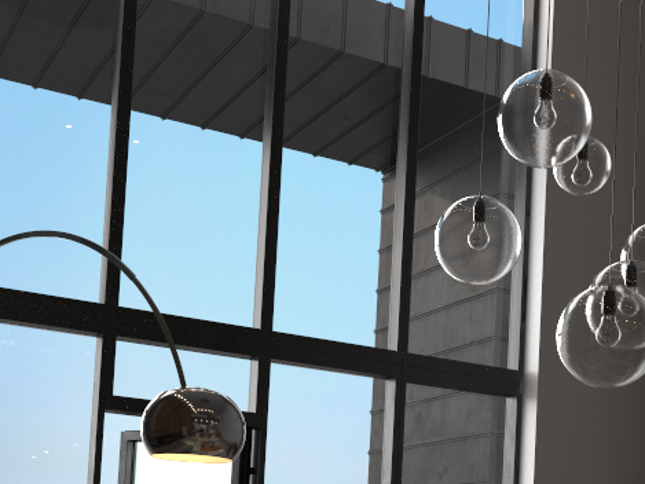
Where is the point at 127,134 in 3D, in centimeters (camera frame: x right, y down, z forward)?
(-101, -53, 669)

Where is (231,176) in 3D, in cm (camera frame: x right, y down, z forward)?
(-49, -34, 701)

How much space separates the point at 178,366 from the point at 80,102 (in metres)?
3.18

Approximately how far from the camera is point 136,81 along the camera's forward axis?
22.7ft

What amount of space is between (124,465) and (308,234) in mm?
1700

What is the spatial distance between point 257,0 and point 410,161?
4.01 feet

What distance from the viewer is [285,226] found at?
7.08m

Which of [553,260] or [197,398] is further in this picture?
[553,260]

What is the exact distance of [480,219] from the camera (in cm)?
325

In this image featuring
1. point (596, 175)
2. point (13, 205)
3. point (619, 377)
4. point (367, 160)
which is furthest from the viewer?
point (367, 160)

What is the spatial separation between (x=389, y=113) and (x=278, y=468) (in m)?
2.26

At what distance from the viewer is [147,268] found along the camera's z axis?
21.9ft

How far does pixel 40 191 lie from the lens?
21.4 ft

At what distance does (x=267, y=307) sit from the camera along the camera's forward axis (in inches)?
268

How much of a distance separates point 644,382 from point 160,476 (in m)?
3.12

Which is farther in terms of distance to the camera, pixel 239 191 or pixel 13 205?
pixel 239 191

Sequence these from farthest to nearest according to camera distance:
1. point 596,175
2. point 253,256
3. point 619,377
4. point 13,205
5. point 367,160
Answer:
point 367,160 → point 253,256 → point 13,205 → point 596,175 → point 619,377

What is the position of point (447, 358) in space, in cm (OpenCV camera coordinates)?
(76, 69, 734)

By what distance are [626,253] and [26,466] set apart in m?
3.68

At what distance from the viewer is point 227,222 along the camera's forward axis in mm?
6933

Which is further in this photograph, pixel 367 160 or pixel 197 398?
pixel 367 160

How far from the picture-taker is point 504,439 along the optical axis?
24.2ft

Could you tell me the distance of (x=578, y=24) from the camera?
7984mm
